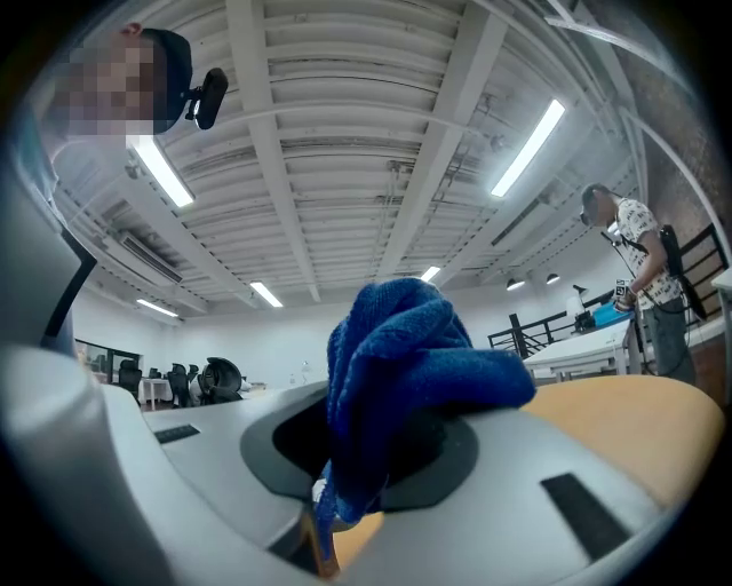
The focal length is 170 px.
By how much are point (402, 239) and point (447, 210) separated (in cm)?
86.9

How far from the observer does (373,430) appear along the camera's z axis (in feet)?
0.233

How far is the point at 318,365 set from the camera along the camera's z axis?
11.194ft

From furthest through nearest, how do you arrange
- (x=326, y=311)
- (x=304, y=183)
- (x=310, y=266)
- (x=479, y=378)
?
(x=326, y=311)
(x=310, y=266)
(x=304, y=183)
(x=479, y=378)

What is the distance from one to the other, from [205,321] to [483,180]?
6147 millimetres

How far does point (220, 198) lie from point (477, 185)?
3.262 metres

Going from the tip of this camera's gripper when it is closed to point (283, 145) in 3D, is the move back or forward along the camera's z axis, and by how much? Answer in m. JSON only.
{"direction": "forward", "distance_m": 1.115}

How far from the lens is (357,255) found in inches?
120.18

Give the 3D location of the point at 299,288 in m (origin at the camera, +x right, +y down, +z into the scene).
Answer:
(-1.508, -0.038, 3.779)

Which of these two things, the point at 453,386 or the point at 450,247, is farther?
the point at 450,247

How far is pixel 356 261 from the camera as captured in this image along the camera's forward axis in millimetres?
3218

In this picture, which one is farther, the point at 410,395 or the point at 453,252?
the point at 453,252

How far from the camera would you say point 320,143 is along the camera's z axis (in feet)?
4.222

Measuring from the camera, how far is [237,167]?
1.289m

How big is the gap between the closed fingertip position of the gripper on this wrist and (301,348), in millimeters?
3842

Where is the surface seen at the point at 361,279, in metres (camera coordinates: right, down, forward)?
(-0.080, -0.246, 3.901)

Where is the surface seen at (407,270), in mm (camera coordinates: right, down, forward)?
(967, -458, 3872)

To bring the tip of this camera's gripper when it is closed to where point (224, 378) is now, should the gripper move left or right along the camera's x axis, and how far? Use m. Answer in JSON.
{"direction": "left", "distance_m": 0.641}

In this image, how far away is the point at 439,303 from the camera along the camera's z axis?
0.089 metres

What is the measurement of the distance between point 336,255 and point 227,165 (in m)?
2.053

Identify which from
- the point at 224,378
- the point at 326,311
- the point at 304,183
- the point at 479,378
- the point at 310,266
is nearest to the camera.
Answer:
the point at 479,378

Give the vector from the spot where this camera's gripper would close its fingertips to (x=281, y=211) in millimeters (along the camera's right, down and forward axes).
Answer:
(-894, -911, 1558)

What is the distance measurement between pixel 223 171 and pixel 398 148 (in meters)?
1.813

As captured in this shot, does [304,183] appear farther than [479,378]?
Yes

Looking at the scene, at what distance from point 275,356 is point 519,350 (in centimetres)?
496.8

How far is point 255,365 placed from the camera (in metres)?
3.212

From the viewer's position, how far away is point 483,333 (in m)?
3.790
